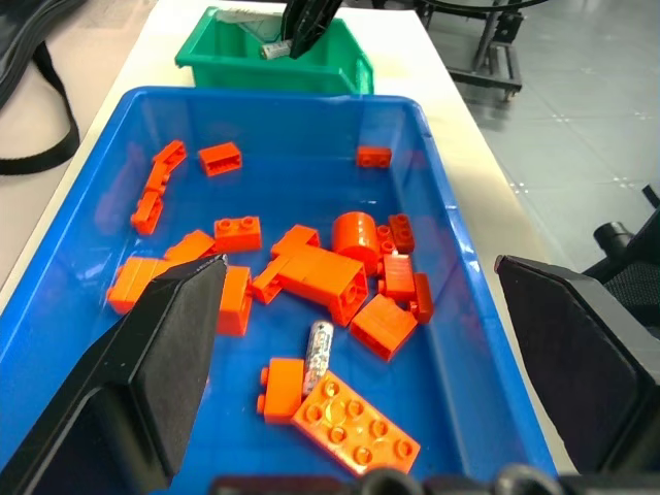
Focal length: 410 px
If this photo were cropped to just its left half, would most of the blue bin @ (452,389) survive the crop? No
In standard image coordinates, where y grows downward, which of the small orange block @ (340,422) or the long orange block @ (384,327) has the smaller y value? The long orange block
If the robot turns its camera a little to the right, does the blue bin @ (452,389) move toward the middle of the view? Yes
